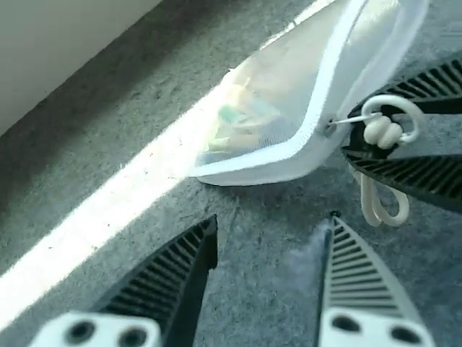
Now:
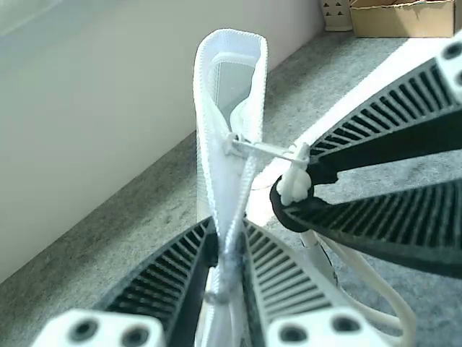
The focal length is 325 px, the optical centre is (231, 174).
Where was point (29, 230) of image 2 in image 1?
[6, 96]
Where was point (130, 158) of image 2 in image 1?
[106, 18]
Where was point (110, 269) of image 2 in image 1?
[103, 141]
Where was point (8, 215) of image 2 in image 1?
out of view
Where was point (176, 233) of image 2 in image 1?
[168, 110]
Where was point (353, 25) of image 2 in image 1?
out of view
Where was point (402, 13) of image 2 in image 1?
out of view
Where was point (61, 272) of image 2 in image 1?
[51, 141]
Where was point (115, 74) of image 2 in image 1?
out of view
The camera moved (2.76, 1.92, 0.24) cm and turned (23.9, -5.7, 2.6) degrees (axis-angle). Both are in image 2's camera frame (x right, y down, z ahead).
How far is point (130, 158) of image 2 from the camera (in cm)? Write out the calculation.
Same point in image 1: (106, 18)
Lens distortion: small
Corrected for the turn = (106, 18) rotated by (-23.9, 5.7, -2.6) degrees = (149, 171)
Shift in x = 149 - 130 = 19 px
Pixels from centre = 149 - 231 = -82 px
Depth = (focal length * move right - pixels from centre * move ahead) / shift = (325 * 2.76 - (-82) * 0.24) / 19 = (897 - (-19.68)) / 19 = 916.68 / 19 = 48.2 cm
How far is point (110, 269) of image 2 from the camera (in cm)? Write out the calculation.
Same point in image 1: (103, 141)
Lens distortion: small
Corrected for the turn = (103, 141) rotated by (-23.9, 5.7, -2.6) degrees = (136, 284)
Shift in x = 136 - 110 = 26 px
Pixels from centre = 136 - 231 = -95 px
Depth = (focal length * move right - pixels from centre * move ahead) / shift = (325 * 2.76 - (-95) * 0.24) / 26 = (897 - (-22.8)) / 26 = 919.8 / 26 = 35.4 cm
